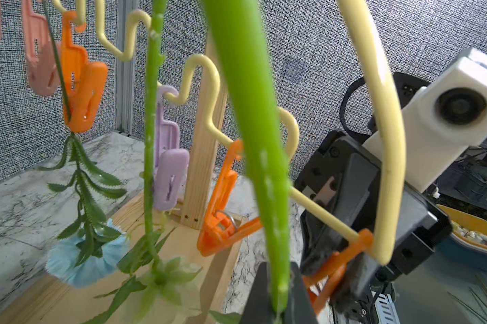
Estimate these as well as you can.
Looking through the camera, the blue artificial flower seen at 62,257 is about 0.22 meters away.
